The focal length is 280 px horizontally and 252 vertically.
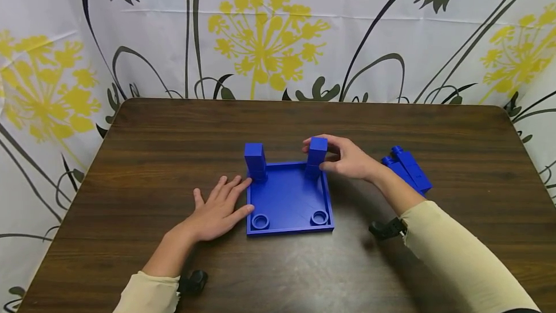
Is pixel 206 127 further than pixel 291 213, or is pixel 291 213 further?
pixel 206 127

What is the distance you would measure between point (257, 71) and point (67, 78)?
389 millimetres

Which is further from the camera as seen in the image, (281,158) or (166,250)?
(281,158)

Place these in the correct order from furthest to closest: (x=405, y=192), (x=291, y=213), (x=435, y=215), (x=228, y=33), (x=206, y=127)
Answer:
1. (x=206, y=127)
2. (x=228, y=33)
3. (x=291, y=213)
4. (x=405, y=192)
5. (x=435, y=215)

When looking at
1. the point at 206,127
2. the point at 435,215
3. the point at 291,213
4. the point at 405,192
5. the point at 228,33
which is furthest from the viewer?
the point at 206,127

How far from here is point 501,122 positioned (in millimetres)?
694

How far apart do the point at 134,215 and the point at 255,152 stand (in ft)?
0.968

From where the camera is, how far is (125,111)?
76.3 centimetres

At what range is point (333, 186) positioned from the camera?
1.969ft

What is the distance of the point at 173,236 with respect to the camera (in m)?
0.461

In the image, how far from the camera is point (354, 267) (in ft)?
1.668

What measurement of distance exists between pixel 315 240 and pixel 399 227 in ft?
0.558

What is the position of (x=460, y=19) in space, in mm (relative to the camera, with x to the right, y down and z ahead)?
(378, -315, 557)

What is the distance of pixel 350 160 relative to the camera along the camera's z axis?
473 millimetres

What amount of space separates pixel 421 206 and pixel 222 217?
0.332 metres

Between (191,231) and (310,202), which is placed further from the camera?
(310,202)

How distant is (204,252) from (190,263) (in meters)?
0.031

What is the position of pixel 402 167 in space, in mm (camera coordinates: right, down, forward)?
(272, 26, 591)

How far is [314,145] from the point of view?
50.0cm

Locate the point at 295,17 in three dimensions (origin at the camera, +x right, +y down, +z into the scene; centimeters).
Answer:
(3.7, -32.0, 58.4)

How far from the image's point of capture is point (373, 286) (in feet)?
1.604

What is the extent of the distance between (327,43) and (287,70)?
0.120 m

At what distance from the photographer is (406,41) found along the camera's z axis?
23.92 inches
